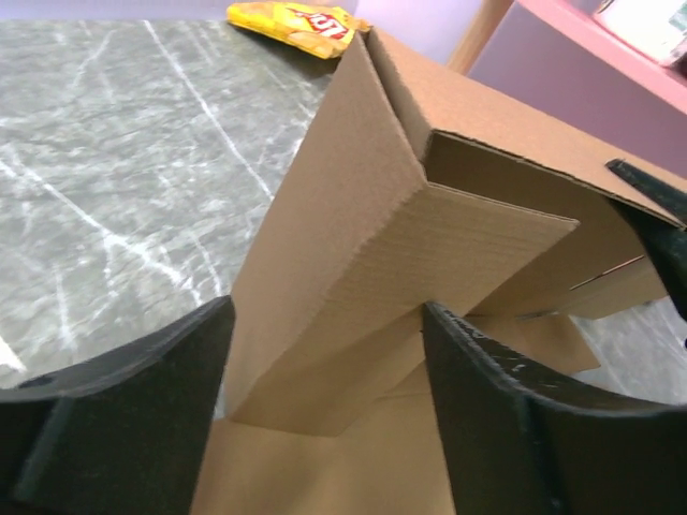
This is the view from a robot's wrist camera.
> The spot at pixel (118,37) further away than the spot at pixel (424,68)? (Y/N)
Y
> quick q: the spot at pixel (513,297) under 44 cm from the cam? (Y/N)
Y
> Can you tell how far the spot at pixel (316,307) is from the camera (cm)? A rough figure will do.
13
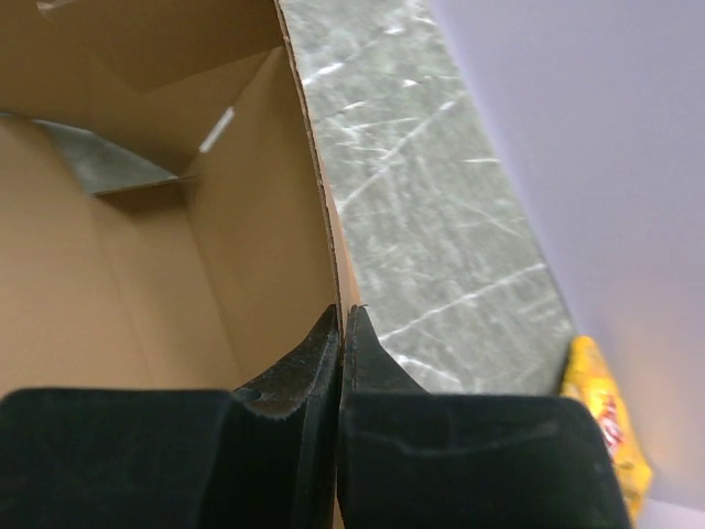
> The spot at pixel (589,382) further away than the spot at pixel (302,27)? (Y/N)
Y
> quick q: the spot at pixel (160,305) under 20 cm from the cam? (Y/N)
N
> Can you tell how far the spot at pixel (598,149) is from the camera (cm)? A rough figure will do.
47
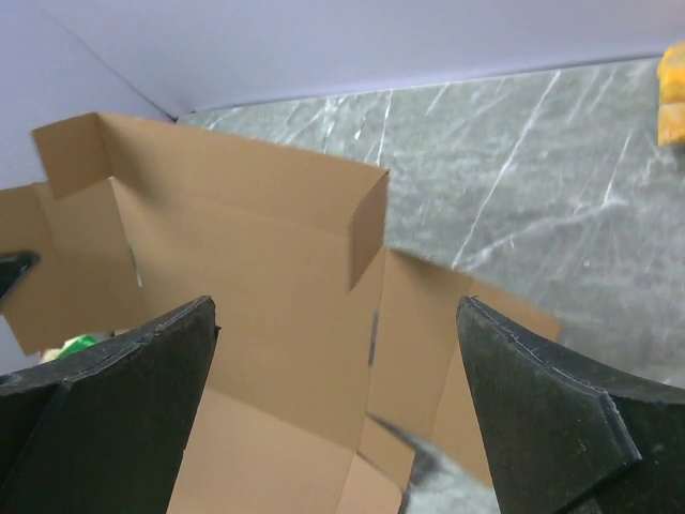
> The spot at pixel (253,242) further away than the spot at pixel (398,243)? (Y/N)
N
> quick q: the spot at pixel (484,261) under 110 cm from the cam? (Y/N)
Y
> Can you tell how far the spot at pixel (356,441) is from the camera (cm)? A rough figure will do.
43
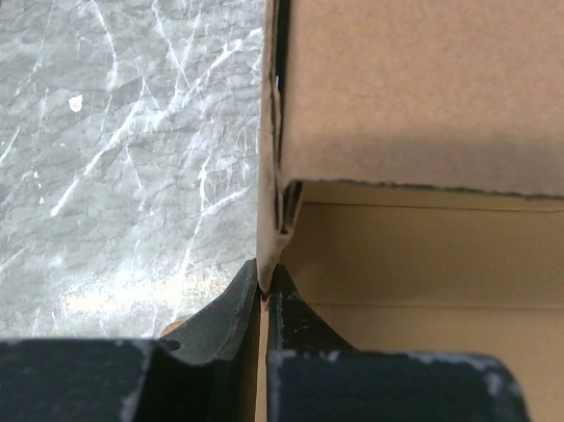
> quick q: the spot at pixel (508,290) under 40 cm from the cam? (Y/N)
Y
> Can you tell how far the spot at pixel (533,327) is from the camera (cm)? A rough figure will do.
23
